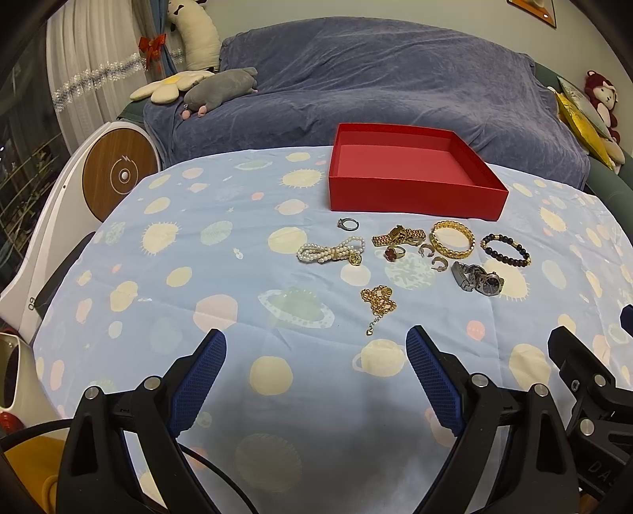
Depth comparison of the surface at (485, 177) and the surface at (353, 401): the farther is the surface at (485, 177).
Between the surface at (269, 91) and the surface at (376, 212), the nearer to the camera turns out to be the surface at (376, 212).
Seen from the camera, the surface at (255, 205) lies further off than the surface at (365, 193) by about 0.05 m.
Looking through the camera, the surface at (349, 409) is about 0.15 m away.
